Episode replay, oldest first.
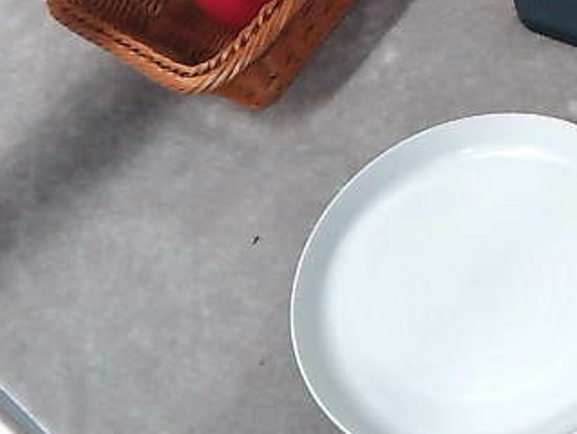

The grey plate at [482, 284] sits 38.3 cm from the camera.
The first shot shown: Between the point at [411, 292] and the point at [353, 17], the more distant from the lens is the point at [353, 17].
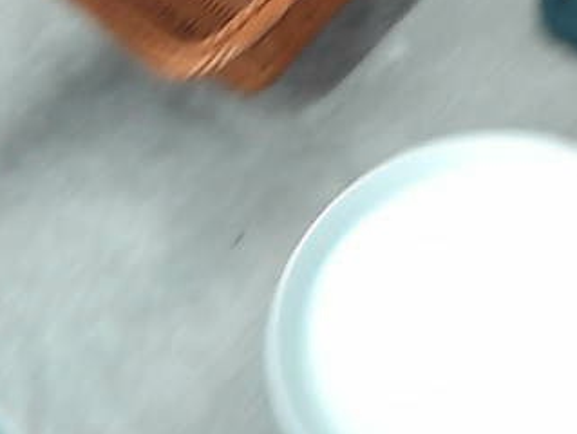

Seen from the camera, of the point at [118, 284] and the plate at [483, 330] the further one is the point at [118, 284].
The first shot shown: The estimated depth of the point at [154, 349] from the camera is 46.0 cm.
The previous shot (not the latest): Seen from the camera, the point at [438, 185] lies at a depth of 42.3 cm.
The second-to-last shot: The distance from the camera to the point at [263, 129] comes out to 51.0 cm.
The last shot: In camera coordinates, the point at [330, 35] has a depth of 47.8 cm.
